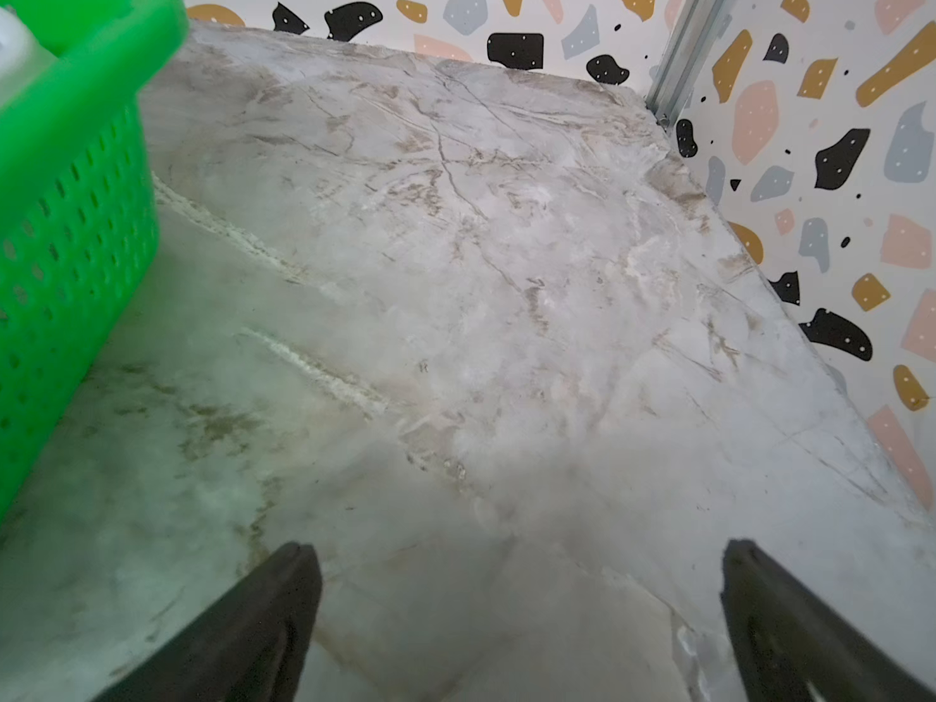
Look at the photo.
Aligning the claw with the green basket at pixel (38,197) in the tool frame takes 98 millimeters left and 70 millimeters up.
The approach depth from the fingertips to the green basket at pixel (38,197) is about 24 millimeters.
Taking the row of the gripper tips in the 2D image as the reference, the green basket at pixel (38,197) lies above it.
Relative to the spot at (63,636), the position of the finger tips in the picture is higher.
